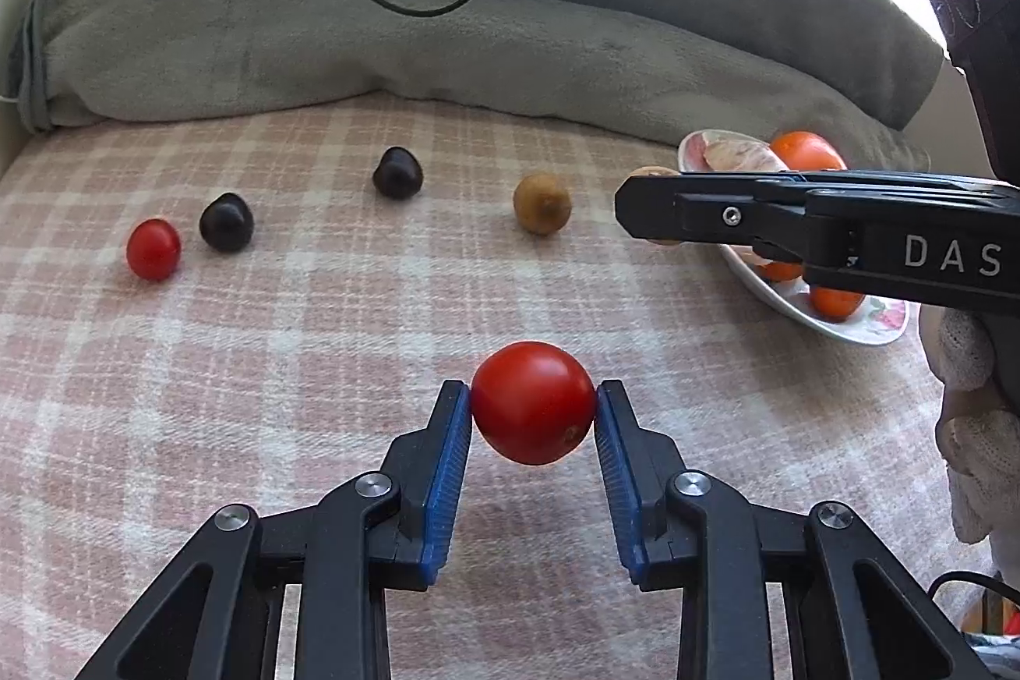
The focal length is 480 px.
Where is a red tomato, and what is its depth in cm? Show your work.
Pixel: (534, 403)
Opposite edges: (500, 349), (566, 455)
Apparent size = √((566 - 500)² + (455 - 349)²) = 125 px
Actual size ≈ 3.1 cm
Depth = focal length × actual size / apparent size = 480 × 3.1 / 125 = 11.9 cm
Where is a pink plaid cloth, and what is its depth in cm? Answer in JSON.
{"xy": [230, 376], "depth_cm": 13.9}
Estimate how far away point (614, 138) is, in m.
0.319
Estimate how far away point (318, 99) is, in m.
0.250
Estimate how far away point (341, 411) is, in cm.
14.7
